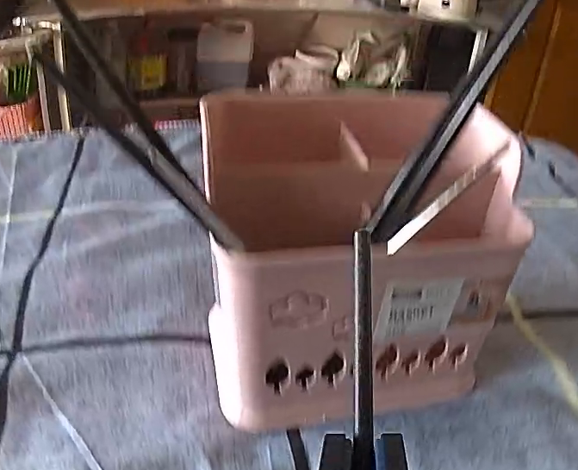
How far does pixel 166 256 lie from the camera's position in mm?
368

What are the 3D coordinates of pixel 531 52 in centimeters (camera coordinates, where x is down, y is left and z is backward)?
(-54.4, -66.2, -133.6)

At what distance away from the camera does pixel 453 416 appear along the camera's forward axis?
0.268 meters

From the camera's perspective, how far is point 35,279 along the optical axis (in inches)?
13.44

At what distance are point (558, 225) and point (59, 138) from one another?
0.506 metres

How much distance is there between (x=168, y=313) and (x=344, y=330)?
134 millimetres

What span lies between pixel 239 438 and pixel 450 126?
17.9 cm

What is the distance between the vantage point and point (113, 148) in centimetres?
50.6

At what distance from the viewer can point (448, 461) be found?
24.5 centimetres

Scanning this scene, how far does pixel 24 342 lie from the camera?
29.7cm

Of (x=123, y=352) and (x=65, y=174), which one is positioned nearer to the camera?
(x=123, y=352)

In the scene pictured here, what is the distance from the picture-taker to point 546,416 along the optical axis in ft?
0.875

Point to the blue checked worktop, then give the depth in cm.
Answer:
(27, 442), 24.0 cm

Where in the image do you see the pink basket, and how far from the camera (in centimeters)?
[286,330], 23.1 centimeters

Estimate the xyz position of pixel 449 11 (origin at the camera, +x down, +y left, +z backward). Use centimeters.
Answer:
(-55.0, -36.3, -115.8)

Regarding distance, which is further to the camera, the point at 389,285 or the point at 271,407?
the point at 271,407

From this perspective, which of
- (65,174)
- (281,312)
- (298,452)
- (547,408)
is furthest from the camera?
(65,174)

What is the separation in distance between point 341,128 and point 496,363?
169 mm

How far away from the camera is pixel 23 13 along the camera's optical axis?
3.547ft
